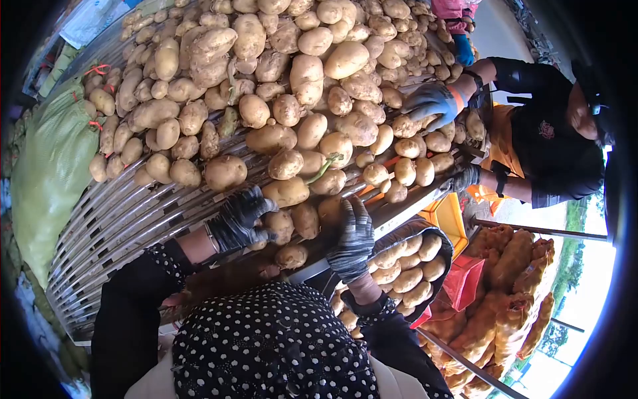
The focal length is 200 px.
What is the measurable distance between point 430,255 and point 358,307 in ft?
1.109

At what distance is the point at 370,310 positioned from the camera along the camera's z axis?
1.093ft

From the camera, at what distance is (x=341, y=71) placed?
1.041ft

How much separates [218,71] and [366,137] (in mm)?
310

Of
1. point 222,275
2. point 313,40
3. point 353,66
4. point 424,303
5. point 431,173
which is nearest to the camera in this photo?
point 313,40

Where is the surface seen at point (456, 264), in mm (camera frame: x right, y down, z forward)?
(803, 367, 858)

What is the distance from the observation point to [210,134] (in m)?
0.347

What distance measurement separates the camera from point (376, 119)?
0.407 metres

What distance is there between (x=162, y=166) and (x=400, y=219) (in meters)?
0.506

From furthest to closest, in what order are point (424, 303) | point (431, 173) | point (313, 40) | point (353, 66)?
1. point (424, 303)
2. point (431, 173)
3. point (353, 66)
4. point (313, 40)

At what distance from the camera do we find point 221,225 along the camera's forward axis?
0.321 m

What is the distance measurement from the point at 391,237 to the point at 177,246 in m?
0.500

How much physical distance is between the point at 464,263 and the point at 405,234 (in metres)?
0.711

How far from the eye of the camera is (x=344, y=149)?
37.2cm

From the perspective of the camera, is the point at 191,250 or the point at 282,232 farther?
the point at 282,232

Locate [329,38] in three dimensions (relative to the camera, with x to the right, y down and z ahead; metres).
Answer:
(0.032, -0.271, 0.268)

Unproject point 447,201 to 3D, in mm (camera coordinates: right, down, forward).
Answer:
(638, 18, 790)

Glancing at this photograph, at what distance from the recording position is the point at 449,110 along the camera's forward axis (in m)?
0.353

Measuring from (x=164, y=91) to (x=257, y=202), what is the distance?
0.948 feet

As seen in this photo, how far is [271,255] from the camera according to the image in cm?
38.7

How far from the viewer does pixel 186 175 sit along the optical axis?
0.329 metres

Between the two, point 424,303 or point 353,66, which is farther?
point 424,303

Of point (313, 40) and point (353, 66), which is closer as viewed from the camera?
point (313, 40)
